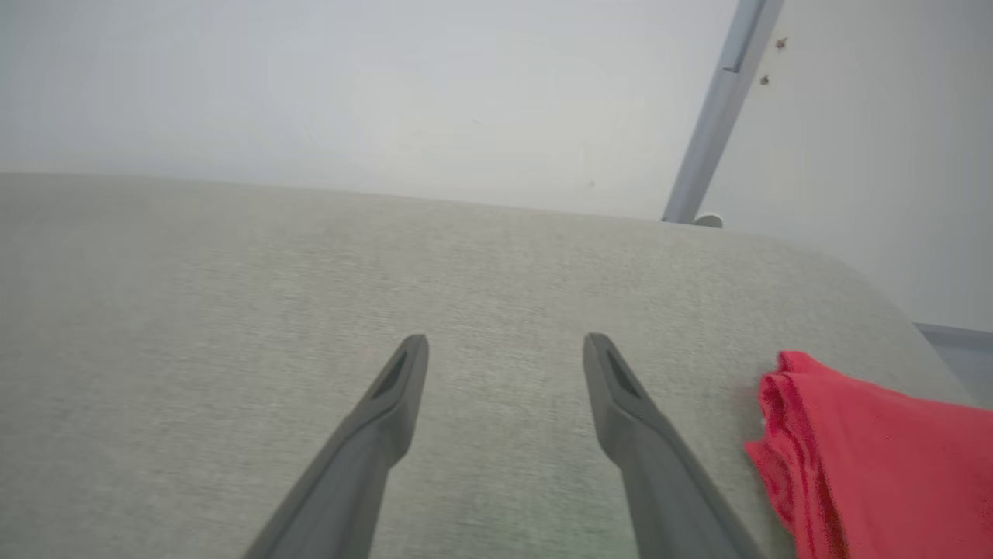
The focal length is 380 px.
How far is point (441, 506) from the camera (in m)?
0.151
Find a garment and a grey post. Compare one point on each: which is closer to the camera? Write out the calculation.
Garment: at (869, 458), depth ≈ 14.1 cm
Grey post: at (717, 109), depth ≈ 44.1 cm
Comparison: 14.1 < 44.1
Answer: garment
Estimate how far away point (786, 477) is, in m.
0.151
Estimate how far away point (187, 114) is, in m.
0.480
